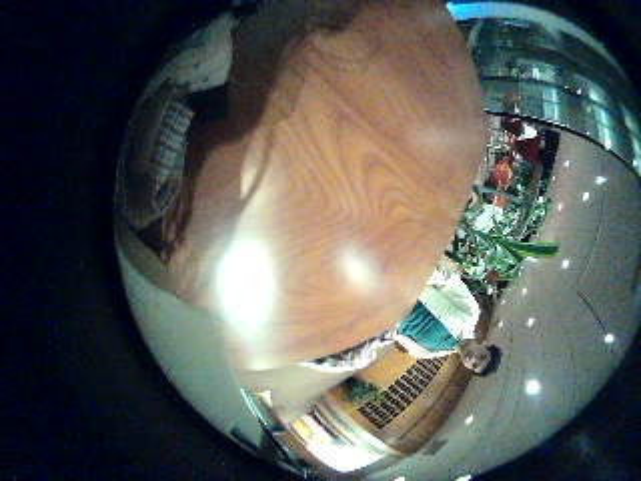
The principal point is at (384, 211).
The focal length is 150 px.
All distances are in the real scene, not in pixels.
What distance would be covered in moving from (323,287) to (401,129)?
0.169 m

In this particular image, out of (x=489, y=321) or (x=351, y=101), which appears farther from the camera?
(x=489, y=321)

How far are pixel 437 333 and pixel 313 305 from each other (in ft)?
2.773

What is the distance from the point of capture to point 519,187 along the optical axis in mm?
3038

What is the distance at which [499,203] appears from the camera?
3.267 metres

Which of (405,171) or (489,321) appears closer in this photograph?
(405,171)

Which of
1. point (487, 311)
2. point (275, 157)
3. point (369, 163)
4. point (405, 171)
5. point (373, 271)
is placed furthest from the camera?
point (487, 311)

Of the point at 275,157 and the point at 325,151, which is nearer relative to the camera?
the point at 275,157

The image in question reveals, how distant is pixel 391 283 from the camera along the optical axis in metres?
0.221

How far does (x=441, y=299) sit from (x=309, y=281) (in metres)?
0.827

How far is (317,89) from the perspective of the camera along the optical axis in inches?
2.82

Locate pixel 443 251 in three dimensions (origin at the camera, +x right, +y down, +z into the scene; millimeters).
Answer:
(149, 100, 357)

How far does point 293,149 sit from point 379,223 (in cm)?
10.4

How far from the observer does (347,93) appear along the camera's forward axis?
85 millimetres

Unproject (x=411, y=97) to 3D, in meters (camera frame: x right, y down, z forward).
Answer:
(0.027, -0.113, 0.125)

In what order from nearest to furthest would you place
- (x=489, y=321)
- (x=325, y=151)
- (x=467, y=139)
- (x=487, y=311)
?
(x=325, y=151), (x=467, y=139), (x=489, y=321), (x=487, y=311)

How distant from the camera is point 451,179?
0.246 m

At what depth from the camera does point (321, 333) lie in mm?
148

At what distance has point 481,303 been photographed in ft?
17.146

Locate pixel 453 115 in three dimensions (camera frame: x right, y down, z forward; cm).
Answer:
(10.4, -14.5, 18.9)

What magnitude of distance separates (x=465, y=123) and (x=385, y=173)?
0.692ft

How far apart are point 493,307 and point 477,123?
24.372 ft

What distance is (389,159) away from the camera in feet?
0.440
